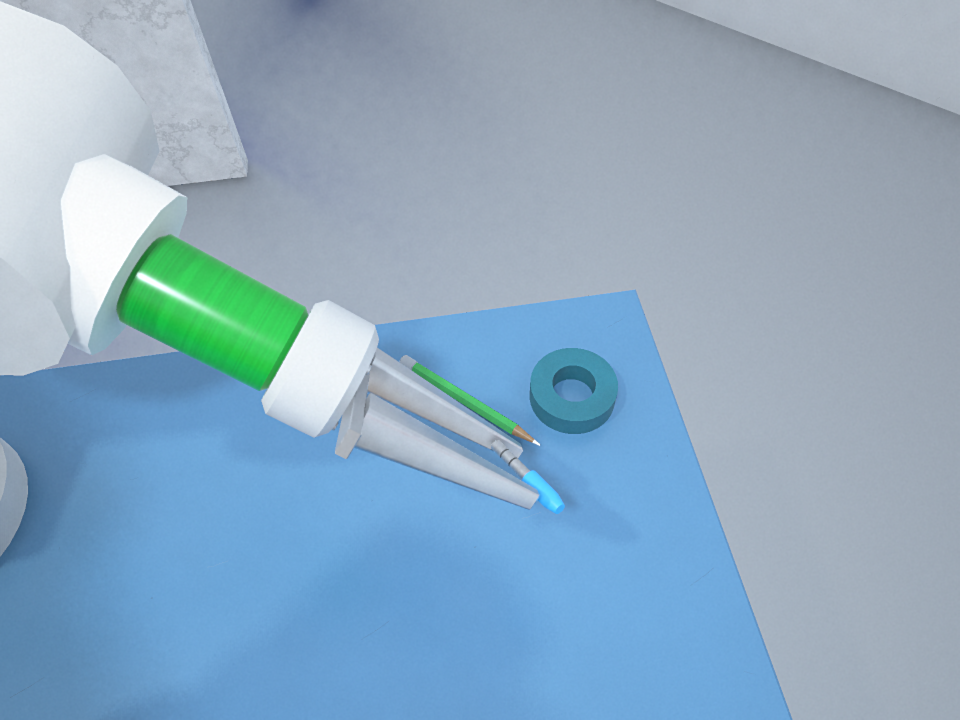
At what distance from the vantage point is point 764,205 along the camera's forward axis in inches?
76.15

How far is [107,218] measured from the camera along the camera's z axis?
29.2 centimetres

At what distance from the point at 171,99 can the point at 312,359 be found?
1777mm

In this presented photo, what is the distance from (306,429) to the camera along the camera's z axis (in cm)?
34.0

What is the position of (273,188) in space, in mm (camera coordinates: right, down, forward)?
(-576, -478, 2018)

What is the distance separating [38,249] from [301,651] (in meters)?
0.288

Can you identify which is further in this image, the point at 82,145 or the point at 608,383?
the point at 608,383

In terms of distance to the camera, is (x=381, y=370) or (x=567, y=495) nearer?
(x=381, y=370)

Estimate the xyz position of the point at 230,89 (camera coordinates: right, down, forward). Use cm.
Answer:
(-78.9, -85.5, 228.6)

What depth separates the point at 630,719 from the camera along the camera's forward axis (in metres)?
0.422

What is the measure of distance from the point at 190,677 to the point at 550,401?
293 mm

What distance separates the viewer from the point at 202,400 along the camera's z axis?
1.821ft

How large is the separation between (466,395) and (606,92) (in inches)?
76.18

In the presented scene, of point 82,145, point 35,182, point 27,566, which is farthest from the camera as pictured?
point 27,566

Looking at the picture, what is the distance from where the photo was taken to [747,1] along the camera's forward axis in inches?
91.35

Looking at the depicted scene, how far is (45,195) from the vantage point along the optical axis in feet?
0.916

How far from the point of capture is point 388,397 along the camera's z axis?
387 mm
